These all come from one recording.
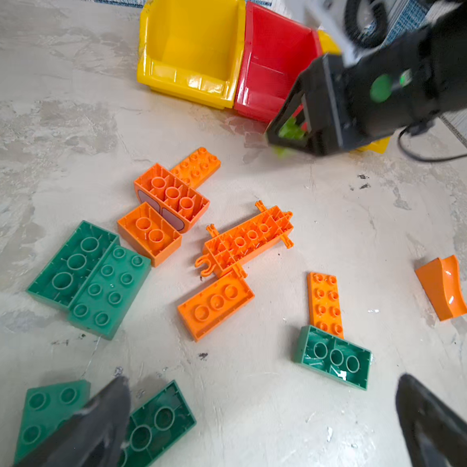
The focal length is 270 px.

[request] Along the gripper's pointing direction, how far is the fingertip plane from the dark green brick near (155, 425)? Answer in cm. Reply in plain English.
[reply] Roughly 4.5 cm.
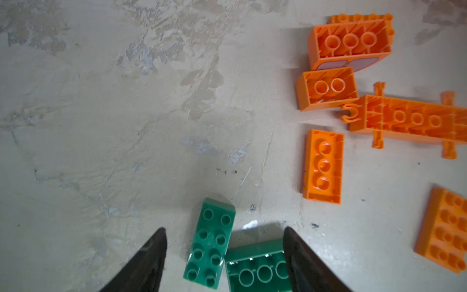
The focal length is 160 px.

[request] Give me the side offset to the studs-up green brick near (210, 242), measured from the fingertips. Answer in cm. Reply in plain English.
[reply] Approximately 1.2 cm to the left.
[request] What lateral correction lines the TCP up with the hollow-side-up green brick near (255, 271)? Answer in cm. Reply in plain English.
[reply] For the hollow-side-up green brick near (255, 271): 2.8 cm to the right.
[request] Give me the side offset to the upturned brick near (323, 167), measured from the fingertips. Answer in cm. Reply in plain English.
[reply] 10.0 cm to the right, more or less.
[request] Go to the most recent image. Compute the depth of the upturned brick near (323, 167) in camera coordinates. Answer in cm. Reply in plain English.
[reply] The upturned brick near (323, 167) sits about 16.1 cm away.
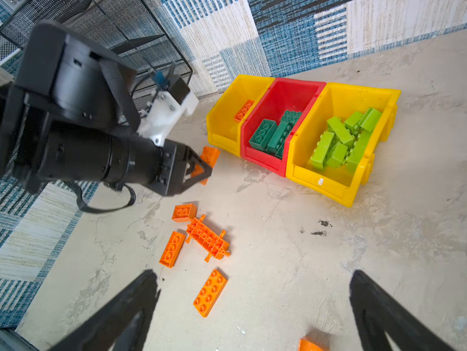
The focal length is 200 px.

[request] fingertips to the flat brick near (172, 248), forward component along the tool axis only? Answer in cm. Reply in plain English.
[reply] 24.2 cm forward.
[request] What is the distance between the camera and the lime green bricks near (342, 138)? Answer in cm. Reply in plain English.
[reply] 35.0 cm, roughly.
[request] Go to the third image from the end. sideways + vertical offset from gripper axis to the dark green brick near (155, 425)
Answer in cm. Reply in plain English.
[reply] 6.9 cm to the left and 9.9 cm down.
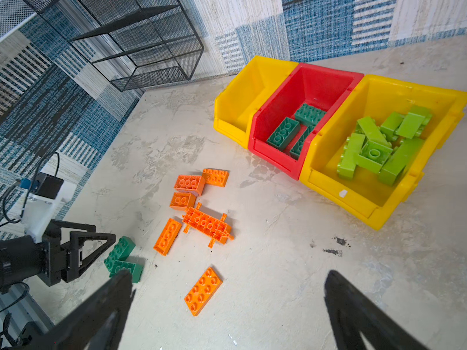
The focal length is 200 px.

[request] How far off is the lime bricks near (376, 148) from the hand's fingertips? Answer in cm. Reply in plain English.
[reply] I'd put it at 29.6 cm.
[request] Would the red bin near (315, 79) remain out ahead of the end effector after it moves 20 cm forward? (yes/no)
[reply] yes
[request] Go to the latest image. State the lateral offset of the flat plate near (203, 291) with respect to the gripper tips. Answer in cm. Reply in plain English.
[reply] Best guess: 3.8 cm to the left.
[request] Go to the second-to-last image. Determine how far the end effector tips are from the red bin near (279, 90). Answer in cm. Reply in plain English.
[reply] My estimate: 42.4 cm.
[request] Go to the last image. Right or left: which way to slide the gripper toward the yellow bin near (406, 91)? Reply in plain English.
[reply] Right, that's it.
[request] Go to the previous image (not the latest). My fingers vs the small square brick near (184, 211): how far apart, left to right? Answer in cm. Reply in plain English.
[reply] Roughly 15.0 cm to the left for the small square brick near (184, 211).
